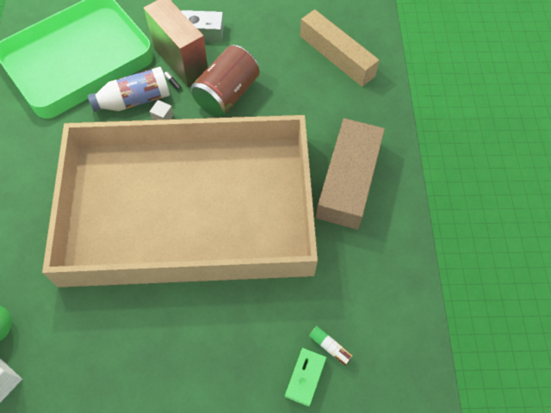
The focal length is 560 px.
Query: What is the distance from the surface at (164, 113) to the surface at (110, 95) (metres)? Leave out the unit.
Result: 0.095
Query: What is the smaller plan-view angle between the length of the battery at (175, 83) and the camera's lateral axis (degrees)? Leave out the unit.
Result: 52
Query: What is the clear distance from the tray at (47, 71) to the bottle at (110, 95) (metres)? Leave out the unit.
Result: 0.021
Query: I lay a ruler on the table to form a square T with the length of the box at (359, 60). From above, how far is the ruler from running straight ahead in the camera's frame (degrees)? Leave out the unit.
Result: 47
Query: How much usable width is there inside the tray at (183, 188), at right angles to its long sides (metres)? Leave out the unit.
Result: 0.238
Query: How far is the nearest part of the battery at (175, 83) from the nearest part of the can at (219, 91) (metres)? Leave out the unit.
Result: 0.042
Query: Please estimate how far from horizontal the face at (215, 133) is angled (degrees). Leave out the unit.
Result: 90
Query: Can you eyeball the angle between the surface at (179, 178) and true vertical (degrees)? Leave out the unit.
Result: 90
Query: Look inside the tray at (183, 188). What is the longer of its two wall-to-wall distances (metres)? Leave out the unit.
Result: 0.373
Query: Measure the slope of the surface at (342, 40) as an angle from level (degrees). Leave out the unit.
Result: 0
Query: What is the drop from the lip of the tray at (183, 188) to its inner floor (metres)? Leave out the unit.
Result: 0.056
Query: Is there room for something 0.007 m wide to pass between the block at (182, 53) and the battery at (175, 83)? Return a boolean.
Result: true
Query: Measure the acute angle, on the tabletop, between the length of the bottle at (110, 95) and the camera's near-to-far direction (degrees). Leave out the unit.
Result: 67
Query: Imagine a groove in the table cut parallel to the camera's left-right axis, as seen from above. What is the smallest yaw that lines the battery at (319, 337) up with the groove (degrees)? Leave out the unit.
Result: 40
